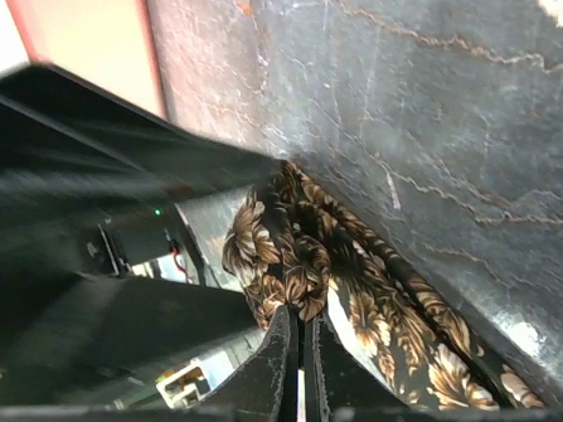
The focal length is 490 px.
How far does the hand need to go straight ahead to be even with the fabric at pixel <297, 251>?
1.8 cm
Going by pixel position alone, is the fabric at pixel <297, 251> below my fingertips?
no
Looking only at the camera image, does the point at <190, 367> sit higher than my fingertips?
no
